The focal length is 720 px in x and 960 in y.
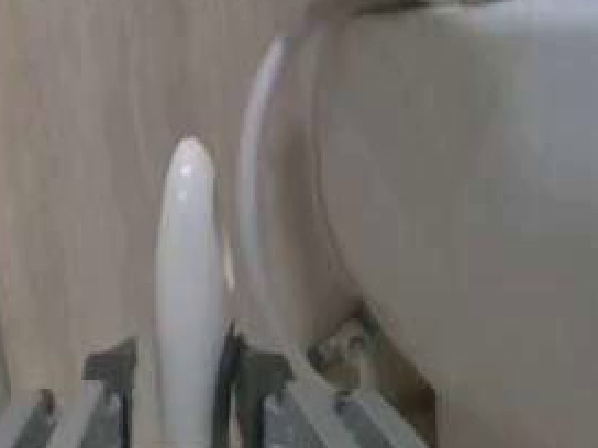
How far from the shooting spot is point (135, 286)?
753 millimetres

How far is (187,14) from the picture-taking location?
0.734m

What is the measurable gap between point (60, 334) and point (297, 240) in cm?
26.4

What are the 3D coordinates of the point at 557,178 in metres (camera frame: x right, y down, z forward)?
(0.100, -0.014, 0.312)

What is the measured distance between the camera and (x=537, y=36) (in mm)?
313

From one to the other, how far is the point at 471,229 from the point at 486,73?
0.198ft

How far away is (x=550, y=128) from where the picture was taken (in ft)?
1.022

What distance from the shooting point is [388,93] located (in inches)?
17.70

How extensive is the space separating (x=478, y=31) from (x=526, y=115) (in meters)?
0.045

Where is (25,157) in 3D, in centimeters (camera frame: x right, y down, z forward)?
(-28.9, -5.2, 72.0)

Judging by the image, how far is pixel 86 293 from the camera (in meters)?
0.742

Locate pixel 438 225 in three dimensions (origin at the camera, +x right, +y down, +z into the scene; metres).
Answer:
(0.070, 0.000, 0.403)

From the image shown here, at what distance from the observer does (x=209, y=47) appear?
740 millimetres

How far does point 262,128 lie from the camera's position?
0.525m

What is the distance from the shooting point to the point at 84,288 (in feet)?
2.432
